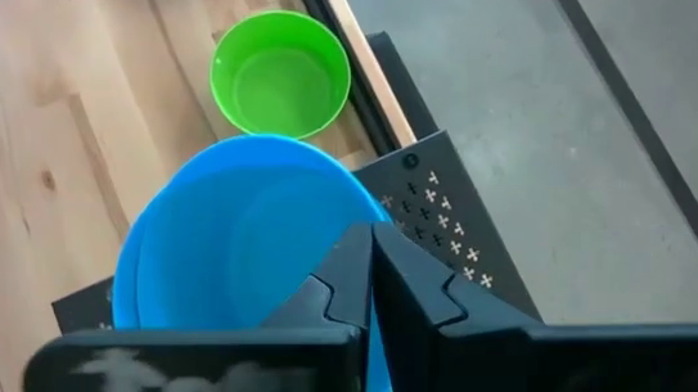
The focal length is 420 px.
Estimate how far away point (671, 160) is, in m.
1.423
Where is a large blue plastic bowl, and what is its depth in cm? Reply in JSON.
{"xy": [241, 226], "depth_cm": 20.0}
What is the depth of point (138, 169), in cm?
37.1
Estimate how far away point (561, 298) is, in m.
1.278
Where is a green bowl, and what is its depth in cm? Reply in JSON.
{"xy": [280, 67], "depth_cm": 40.0}
